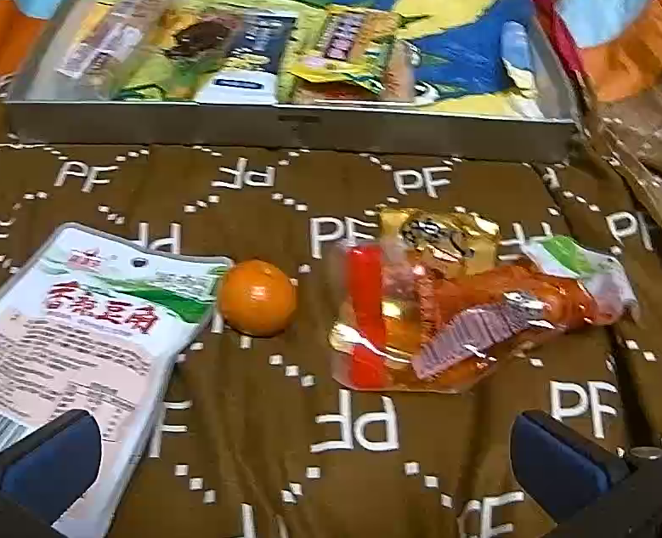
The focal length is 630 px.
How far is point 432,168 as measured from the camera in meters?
0.360

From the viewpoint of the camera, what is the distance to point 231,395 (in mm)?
234

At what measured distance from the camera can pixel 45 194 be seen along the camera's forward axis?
317 millimetres

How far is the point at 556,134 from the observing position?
0.354m

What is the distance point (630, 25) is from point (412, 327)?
340 millimetres

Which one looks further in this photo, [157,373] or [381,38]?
[381,38]

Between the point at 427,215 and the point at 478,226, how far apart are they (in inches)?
1.06

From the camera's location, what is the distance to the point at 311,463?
0.709ft

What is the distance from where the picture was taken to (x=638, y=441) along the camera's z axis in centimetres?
22.3

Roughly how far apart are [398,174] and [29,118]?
22.4cm

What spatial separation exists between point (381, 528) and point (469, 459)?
0.139 feet

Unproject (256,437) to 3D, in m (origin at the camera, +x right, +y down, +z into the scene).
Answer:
(-0.027, 0.061, 0.222)

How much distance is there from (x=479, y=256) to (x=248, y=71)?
172 millimetres

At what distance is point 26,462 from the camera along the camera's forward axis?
0.305ft

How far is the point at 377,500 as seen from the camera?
0.206 m

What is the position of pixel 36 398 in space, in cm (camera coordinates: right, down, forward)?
(-11.3, 5.0, 22.3)

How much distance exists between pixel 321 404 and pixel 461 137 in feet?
0.638

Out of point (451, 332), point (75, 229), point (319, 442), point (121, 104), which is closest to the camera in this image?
point (319, 442)

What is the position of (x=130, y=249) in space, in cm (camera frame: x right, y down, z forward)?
(-9.7, -0.9, 29.6)

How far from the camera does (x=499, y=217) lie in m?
0.328

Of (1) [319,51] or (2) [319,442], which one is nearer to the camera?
(2) [319,442]

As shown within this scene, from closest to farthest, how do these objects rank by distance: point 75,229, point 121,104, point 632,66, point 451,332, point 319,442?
point 319,442, point 451,332, point 75,229, point 121,104, point 632,66

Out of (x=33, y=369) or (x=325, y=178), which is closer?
(x=33, y=369)
